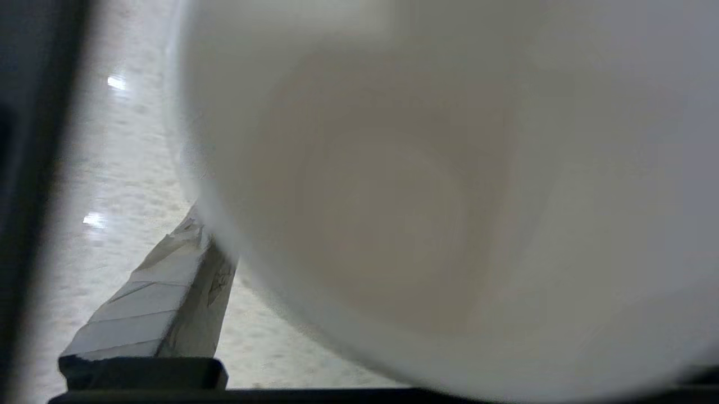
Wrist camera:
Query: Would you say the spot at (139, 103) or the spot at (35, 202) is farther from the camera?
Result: Of the spot at (139, 103) and the spot at (35, 202), the one sitting further away is the spot at (139, 103).
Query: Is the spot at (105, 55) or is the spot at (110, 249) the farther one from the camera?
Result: Of the two, the spot at (105, 55) and the spot at (110, 249), the farther is the spot at (105, 55).
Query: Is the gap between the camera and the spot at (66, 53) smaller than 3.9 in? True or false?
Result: false
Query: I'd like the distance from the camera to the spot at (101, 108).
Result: From where the picture was taken, the spot at (101, 108) is about 6.2 in away.
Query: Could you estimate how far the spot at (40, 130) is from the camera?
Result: From the viewpoint of this photo, the spot at (40, 130) is 5.6 in away.
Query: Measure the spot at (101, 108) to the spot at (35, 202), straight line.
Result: The spot at (101, 108) and the spot at (35, 202) sit about 1.8 in from each other.
